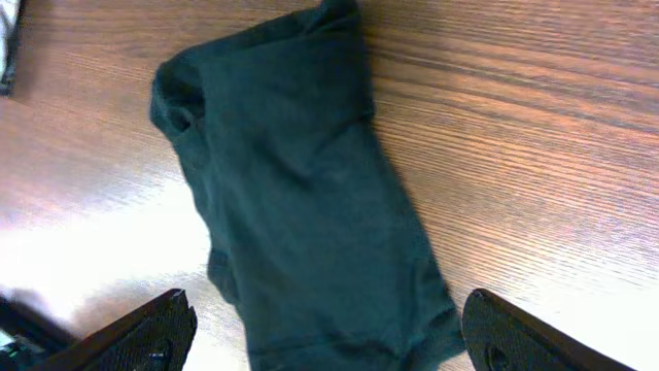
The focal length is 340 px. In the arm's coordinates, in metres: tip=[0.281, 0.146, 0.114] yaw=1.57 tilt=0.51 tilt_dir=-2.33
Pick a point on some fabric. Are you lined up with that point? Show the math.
Fabric: pixel (323, 271)
Spot straight below the gripper: (399, 227)
Error right in the picture ≈ -0.047 m
Error up in the picture ≈ -0.032 m
Picture right, in the arm's axes = (cos(yaw), sin(yaw)) = (cos(1.57), sin(1.57)) = (0.001, 1.000)
Picture up, in the arm's axes = (-sin(yaw), cos(yaw)) = (-1.000, 0.001)
Move = error right × picture right + error up × picture up = -0.047 × (0.001, 1.000) + (-0.032) × (-1.000, 0.001) = (0.032, -0.047) m
Goal = tip + move = (0.281, 0.146) + (0.032, -0.047) = (0.313, 0.099) m
Length of the move = √(0.032² + (-0.047)²) = 0.057 m
Lined up (within 0.02 m)? 0.057 ≥ 0.02, so no
